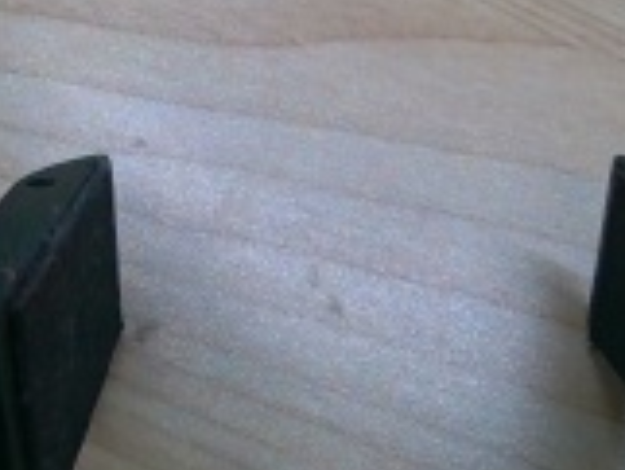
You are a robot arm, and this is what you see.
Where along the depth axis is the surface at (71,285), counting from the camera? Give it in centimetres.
7.9
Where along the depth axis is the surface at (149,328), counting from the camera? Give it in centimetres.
10.9
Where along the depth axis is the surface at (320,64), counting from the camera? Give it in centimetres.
12.8
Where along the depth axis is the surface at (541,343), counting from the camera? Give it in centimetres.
11.0
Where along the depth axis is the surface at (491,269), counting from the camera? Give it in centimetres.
11.4
